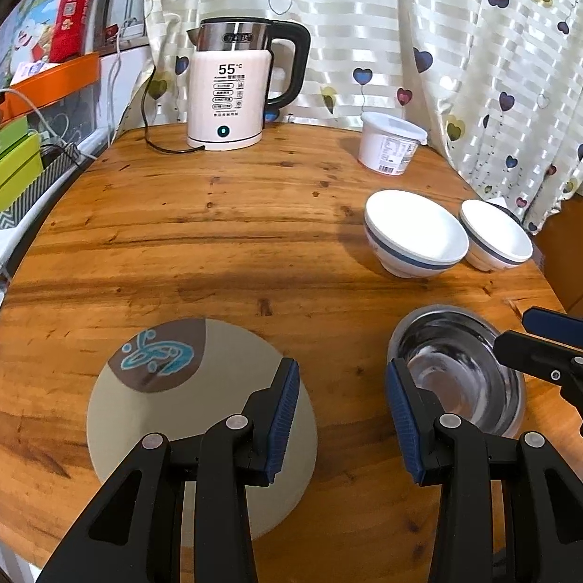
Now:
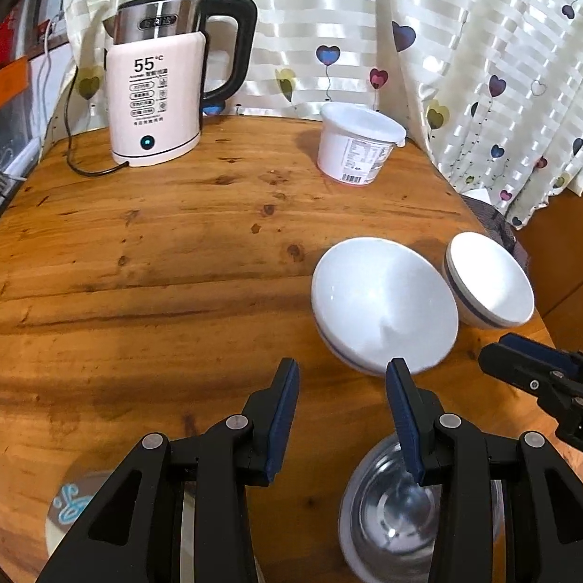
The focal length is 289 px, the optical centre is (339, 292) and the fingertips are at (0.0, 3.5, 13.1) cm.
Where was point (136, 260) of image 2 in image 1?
[222, 205]
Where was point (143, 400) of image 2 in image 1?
[225, 287]
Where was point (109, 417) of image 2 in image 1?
[191, 300]
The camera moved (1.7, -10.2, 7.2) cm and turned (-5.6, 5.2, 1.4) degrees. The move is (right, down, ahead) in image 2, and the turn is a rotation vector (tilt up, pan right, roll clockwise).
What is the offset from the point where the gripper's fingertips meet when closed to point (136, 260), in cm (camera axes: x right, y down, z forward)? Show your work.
Match in image 1: (222, 205)
Lens distortion: too large to triangulate
Depth by eye ≈ 21.9 cm
Right of the camera ≈ -18.8 cm
Down from the camera ≈ -3.0 cm
Offset = (right, down, depth) − fingertips = (-18.8, -3.0, 21.9) − (0.0, 3.5, 13.1) = (-18.8, -6.5, 8.8) cm
Would the fingertips close on that exact spot? no
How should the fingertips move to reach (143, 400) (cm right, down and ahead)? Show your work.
Match in image 1: (225, 287)
Lens distortion: too large to triangulate
Depth by eye ≈ 16.1 cm
Right of the camera ≈ -14.1 cm
Down from the camera ≈ 7.7 cm
Offset = (right, down, depth) − fingertips = (-14.1, 7.7, 16.1) − (0.0, 3.5, 13.1) = (-14.1, 4.2, 3.0) cm
Would the fingertips close on that exact spot? no
